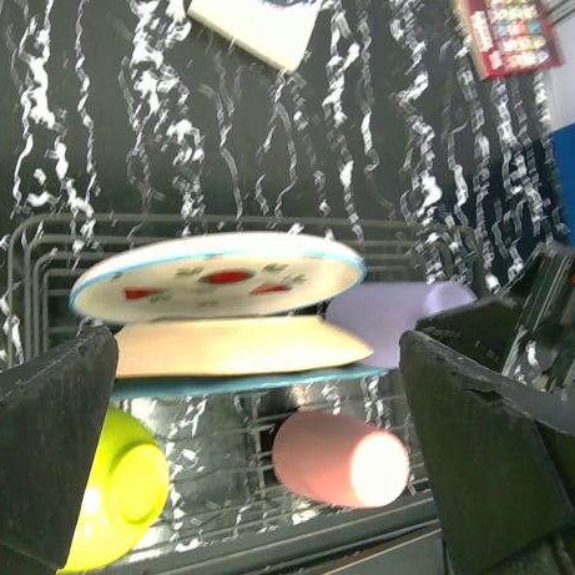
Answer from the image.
I need the approach-axis distance from the fingertips to the pink cup near x=332, y=459. Roughly is fine. Don't use digits. Fifty-one millimetres
I need the approach-axis distance from the fingertips to the bowl near x=124, y=499. Roughly is fine. Don't use digits. Seven millimetres
Horizontally speaking, is the bowl near x=124, y=499 right of the tool tip? No
What lateral offset do the fingertips have to make up to be aligned with the pink cup near x=332, y=459? Roughly is fine. Don't use digits. Right fifty-one millimetres
